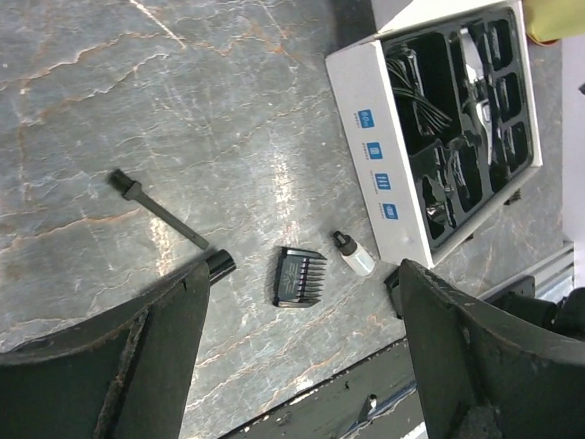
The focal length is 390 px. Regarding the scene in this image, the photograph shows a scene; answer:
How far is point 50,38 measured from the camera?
22.4 centimetres

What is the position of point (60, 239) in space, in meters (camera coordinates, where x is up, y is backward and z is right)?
(-0.012, -0.234, -0.136)

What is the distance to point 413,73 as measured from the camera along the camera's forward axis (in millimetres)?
363

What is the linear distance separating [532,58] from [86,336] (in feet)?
2.364

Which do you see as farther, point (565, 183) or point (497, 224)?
point (565, 183)

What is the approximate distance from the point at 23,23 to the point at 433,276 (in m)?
0.248

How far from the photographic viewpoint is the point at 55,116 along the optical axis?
22.8 cm

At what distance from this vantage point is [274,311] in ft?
1.078

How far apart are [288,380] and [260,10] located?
12.06 inches

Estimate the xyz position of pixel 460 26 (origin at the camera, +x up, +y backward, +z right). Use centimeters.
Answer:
(19.5, -38.5, 17.0)

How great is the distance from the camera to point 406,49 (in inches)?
13.66

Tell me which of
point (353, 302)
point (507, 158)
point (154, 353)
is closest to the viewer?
point (154, 353)

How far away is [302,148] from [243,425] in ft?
0.765

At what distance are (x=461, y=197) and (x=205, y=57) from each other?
27.9 centimetres

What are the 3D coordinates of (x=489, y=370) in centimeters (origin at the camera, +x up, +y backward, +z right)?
(-2.9, -7.4, 3.8)

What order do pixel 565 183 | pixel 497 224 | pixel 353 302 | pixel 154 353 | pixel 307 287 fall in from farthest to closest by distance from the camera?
pixel 565 183, pixel 497 224, pixel 353 302, pixel 307 287, pixel 154 353

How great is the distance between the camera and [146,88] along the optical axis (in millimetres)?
257

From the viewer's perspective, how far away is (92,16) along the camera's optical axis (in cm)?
23.6

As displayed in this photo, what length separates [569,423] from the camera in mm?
55

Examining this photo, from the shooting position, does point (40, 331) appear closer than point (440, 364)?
No

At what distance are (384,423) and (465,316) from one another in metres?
0.392

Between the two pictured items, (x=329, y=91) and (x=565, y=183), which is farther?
(x=565, y=183)

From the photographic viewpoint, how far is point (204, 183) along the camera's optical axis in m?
0.285
